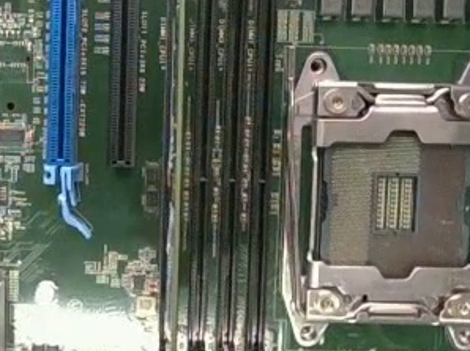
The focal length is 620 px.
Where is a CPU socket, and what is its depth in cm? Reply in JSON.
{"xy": [396, 225], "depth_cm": 21.7}
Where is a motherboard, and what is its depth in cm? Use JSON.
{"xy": [166, 68], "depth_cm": 21.7}
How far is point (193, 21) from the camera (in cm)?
21.7
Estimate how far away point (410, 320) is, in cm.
21.5
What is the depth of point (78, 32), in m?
0.216
